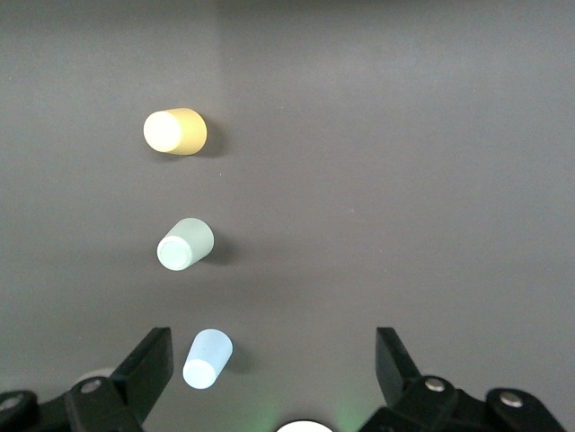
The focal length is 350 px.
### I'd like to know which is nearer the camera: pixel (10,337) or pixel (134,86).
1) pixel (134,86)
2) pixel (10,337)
1

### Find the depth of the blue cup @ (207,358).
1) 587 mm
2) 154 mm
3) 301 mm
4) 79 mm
1

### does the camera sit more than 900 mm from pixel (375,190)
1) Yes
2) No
2

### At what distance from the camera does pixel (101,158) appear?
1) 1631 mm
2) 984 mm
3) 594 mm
3

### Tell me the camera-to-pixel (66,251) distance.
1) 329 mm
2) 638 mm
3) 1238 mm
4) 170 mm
2

